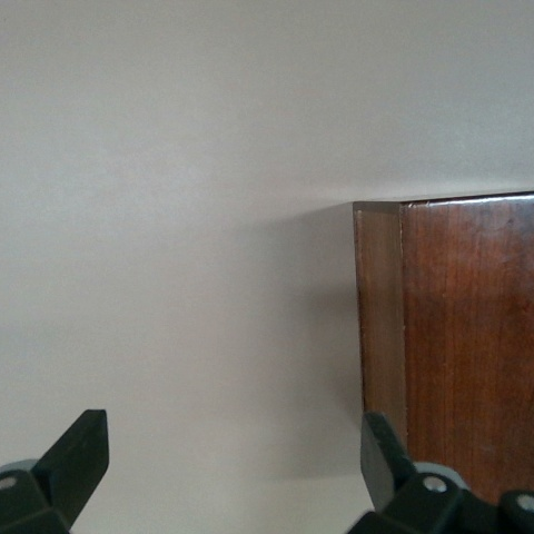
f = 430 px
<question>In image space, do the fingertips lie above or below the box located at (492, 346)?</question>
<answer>below</answer>
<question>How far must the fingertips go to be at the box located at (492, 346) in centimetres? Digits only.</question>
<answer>32.1</answer>
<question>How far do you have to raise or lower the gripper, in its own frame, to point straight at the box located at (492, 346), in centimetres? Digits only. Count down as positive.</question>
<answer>2.7</answer>
